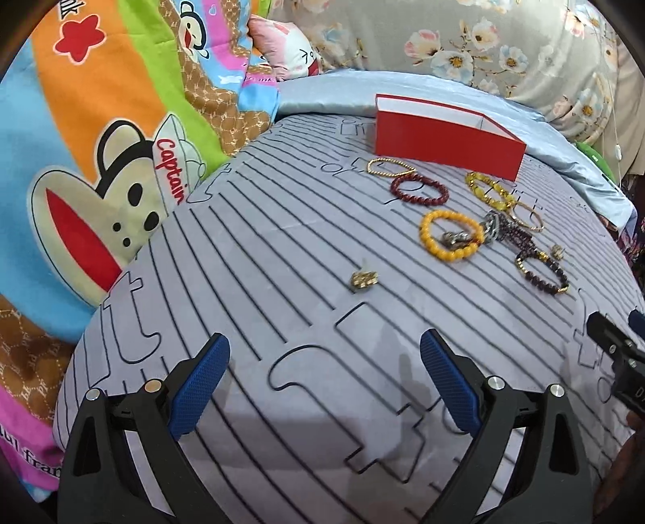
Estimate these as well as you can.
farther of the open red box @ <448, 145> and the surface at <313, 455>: open red box @ <448, 145>
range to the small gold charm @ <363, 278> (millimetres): 164
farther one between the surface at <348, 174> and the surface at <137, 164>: surface at <348, 174>
